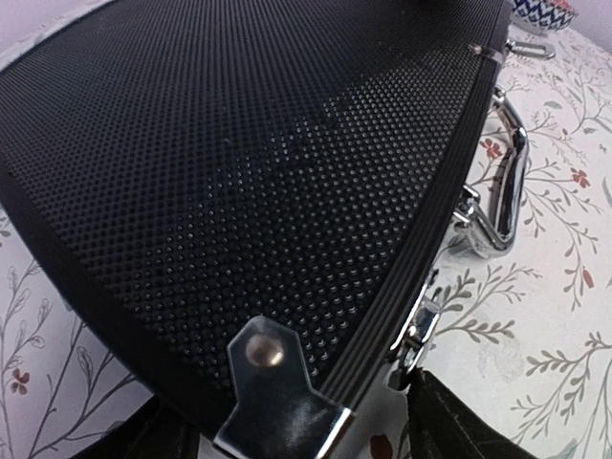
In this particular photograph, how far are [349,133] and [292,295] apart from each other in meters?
0.047

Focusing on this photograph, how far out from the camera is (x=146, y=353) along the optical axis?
0.184ft

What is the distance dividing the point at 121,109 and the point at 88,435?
0.116 metres

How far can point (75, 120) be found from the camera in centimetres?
8.8

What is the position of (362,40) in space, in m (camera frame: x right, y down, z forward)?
(0.023, -0.071, 0.110)

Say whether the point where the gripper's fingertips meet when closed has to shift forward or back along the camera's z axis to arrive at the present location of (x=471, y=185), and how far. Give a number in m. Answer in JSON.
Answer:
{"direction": "forward", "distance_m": 0.055}

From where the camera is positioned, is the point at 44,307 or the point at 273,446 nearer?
the point at 273,446

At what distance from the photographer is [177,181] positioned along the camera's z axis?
0.250 feet

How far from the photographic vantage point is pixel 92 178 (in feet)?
0.254

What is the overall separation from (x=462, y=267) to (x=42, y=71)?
213 mm

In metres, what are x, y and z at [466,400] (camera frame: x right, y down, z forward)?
(0.059, 0.063, 0.096)

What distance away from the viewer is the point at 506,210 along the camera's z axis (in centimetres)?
13.7

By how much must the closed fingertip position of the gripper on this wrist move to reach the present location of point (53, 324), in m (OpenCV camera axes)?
(-0.105, -0.010, 0.010)

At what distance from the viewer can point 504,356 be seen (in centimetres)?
10.4

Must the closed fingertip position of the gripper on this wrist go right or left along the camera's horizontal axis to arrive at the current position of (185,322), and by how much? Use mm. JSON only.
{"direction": "left", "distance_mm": 24}

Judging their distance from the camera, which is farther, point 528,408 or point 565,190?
point 565,190

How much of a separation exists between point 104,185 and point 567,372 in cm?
18.3

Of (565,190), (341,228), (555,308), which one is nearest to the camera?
(341,228)

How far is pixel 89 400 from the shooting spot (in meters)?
0.090

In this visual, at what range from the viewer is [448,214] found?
0.235ft

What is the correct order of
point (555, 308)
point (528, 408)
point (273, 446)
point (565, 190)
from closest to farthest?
point (273, 446) → point (528, 408) → point (555, 308) → point (565, 190)

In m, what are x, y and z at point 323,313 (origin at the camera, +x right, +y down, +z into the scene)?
(0.004, 0.017, 0.061)

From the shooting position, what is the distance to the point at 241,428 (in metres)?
0.048

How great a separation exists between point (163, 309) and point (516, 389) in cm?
12.6

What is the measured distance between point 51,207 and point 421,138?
0.344 ft

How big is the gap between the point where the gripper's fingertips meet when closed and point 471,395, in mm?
62

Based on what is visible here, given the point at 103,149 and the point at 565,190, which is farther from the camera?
the point at 565,190
